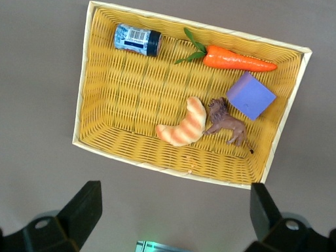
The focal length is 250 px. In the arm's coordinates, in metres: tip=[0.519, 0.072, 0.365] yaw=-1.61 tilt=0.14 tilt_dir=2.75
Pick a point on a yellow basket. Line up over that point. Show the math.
Yellow basket: pixel (103, 108)
Where the gripper would land: (196, 83)
Offset right in the picture ≈ -0.198 m
Offset up in the picture ≈ -0.055 m
Picture right, in the arm's axes = (cos(yaw), sin(yaw)) = (cos(-1.61), sin(-1.61)) = (-0.039, -0.999)
Picture up, in the arm's axes = (-sin(yaw), cos(yaw)) = (0.999, -0.039)
Move = offset right × picture right + offset up × picture up = -0.198 × (-0.039, -0.999) + (-0.055) × (0.999, -0.039) = (-0.047, 0.200) m
Target = tip + move = (0.519, 0.072) + (-0.047, 0.200) = (0.472, 0.272) m
Distance to move = √((-0.047)² + 0.200²) = 0.205 m
Lined up before moving (within 0.02 m)? 0.205 ≥ 0.02, so no
